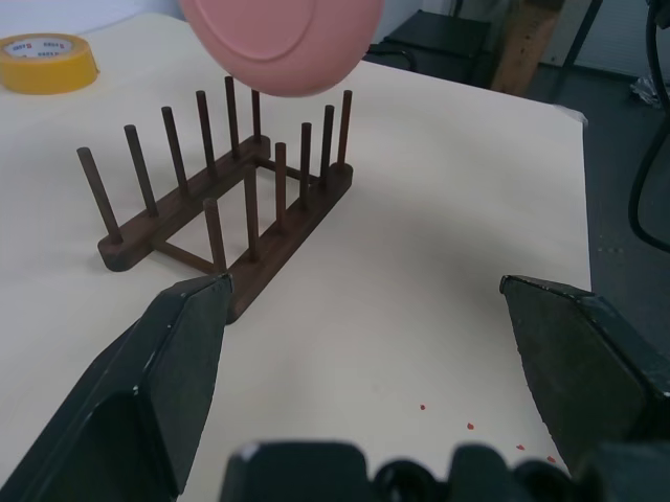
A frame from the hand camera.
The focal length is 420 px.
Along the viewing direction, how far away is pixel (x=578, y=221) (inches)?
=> 15.2 in.
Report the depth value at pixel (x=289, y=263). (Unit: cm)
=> 31.6 cm.
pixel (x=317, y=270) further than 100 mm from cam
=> Yes.
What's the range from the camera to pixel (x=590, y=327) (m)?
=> 0.072 m.
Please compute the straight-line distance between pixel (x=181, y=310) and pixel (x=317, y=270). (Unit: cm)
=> 24.0 cm.
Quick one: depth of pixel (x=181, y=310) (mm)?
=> 73 mm.
